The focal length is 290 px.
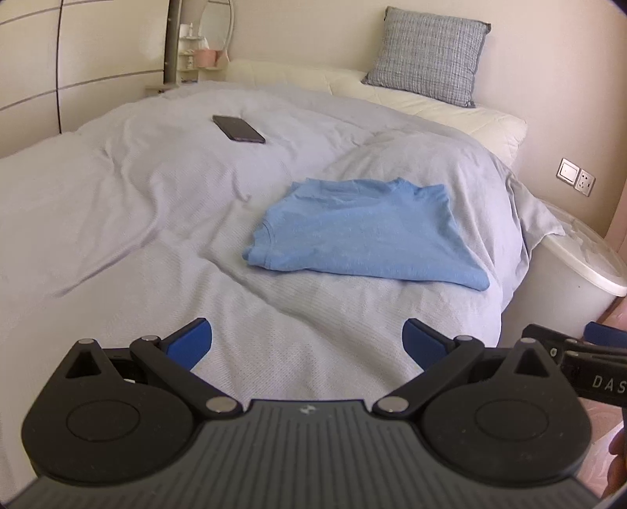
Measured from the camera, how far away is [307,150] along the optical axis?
605 millimetres

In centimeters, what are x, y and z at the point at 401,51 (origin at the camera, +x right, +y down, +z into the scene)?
(32.0, -73.2, 84.4)

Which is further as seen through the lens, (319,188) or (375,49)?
(375,49)

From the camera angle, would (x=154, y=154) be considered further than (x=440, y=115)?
No

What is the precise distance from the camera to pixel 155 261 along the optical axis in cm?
31.3

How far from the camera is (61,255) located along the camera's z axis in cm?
29.3

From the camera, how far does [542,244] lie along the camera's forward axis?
1.836 ft

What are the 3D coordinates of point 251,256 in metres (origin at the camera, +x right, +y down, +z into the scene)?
(-0.070, 0.002, 0.328)

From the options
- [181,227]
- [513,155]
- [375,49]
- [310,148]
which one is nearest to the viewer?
[181,227]

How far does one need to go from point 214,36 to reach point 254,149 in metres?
1.627

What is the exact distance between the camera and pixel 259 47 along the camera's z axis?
4.339 feet

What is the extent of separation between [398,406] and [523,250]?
73.5cm

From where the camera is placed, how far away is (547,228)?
1.845ft

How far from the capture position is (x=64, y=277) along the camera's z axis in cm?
26.6

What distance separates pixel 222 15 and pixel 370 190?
1.803 meters

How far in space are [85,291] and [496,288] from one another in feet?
1.734

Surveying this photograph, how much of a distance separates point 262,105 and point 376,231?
578 mm

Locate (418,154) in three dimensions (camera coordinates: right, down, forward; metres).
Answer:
(0.222, -0.210, 0.567)

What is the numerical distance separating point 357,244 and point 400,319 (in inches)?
4.57

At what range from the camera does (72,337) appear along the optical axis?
20.1 cm

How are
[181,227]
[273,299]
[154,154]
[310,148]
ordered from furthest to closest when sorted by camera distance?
[310,148], [154,154], [181,227], [273,299]

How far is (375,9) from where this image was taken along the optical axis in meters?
0.913
